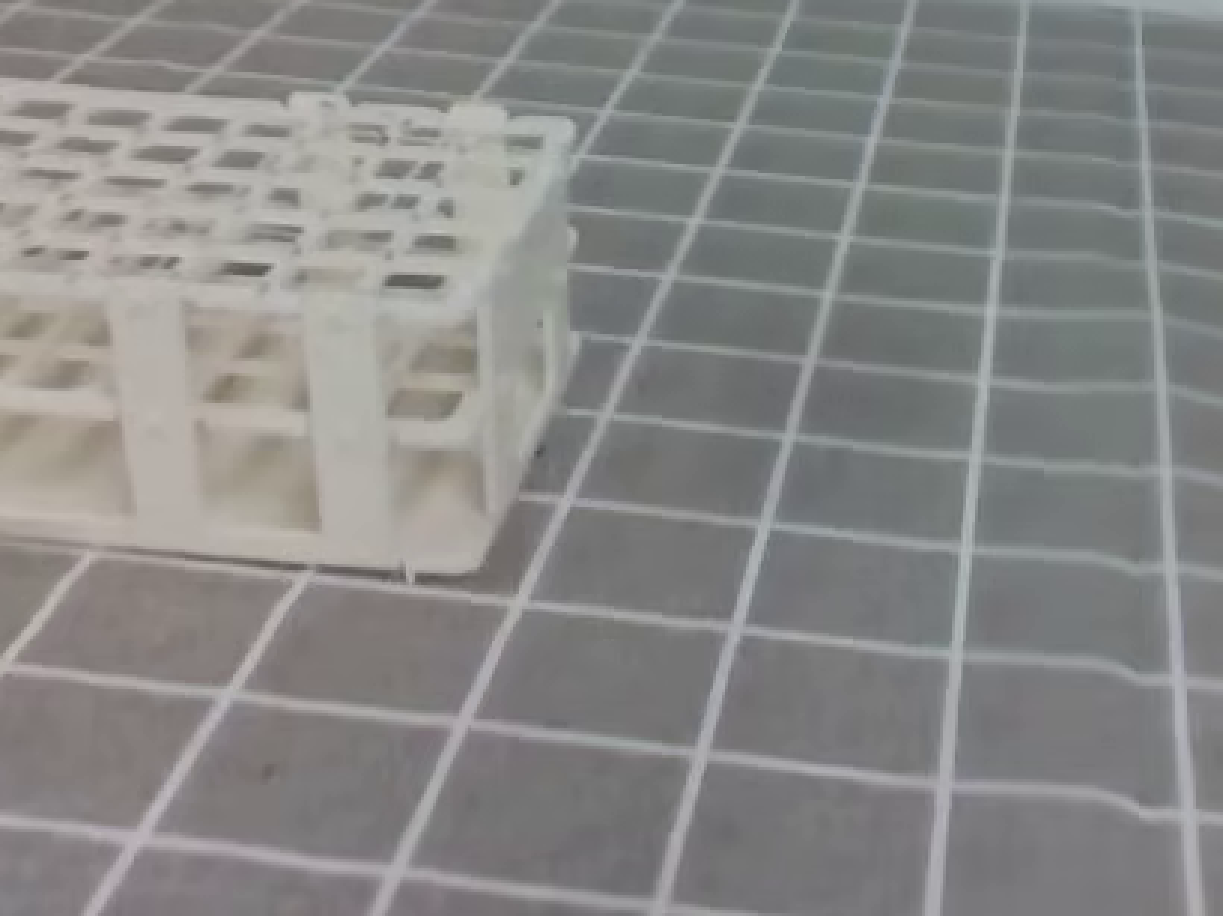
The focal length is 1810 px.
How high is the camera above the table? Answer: Approximately 246 mm
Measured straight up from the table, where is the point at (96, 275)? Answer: Approximately 64 mm
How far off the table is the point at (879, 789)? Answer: Approximately 0 mm
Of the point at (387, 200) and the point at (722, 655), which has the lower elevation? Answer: The point at (722, 655)
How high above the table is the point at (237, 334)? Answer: Approximately 51 mm
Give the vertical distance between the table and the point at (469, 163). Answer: Approximately 64 mm
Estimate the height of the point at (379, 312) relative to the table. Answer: Approximately 64 mm
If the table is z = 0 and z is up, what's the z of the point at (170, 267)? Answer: Approximately 62 mm
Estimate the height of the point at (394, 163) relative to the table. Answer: Approximately 60 mm
